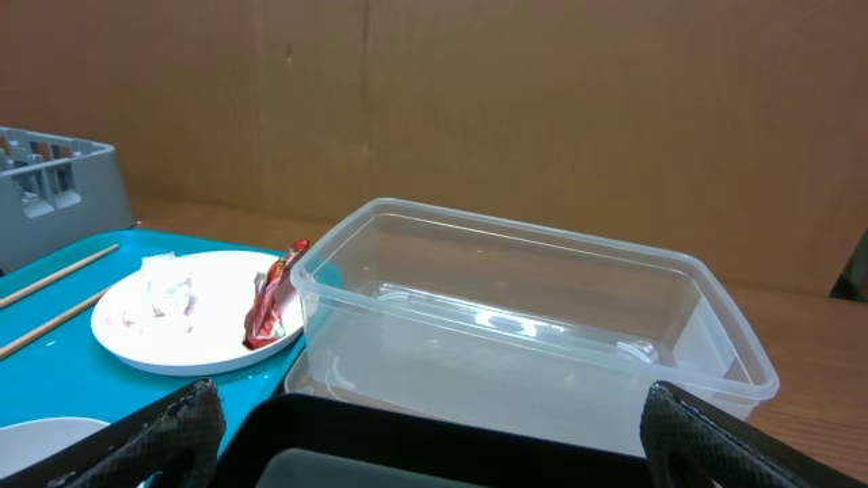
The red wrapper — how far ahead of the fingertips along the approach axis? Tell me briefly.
Still 250 mm.
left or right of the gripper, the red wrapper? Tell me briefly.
The red wrapper? left.
